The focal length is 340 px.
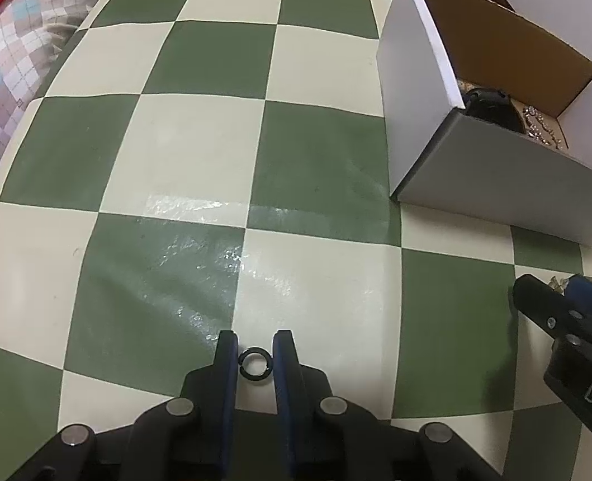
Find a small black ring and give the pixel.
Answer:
[255, 363]

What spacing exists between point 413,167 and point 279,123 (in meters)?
0.077

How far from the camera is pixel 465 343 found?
15.0cm

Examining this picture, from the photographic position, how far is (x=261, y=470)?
0.121 m

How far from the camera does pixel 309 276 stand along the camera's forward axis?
0.152 m

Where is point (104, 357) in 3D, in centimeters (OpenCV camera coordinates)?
(-8.3, 5.2, 12.8)

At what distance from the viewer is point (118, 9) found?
0.689ft

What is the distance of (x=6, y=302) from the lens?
12.7 cm

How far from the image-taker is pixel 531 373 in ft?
0.485

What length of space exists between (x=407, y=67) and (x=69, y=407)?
227 millimetres

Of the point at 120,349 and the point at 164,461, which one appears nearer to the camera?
the point at 164,461

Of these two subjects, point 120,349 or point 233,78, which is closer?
point 120,349

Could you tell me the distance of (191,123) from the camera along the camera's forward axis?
6.83 inches

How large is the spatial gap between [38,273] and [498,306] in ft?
0.784

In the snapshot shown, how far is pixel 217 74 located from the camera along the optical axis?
0.188 meters

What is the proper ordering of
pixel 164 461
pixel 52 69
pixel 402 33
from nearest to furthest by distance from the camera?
pixel 164 461, pixel 402 33, pixel 52 69

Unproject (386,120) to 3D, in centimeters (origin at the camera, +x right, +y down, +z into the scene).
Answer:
(5.4, -7.0, 18.8)

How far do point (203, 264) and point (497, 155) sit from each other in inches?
5.35

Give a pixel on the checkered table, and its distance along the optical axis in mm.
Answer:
[166, 138], 169 mm
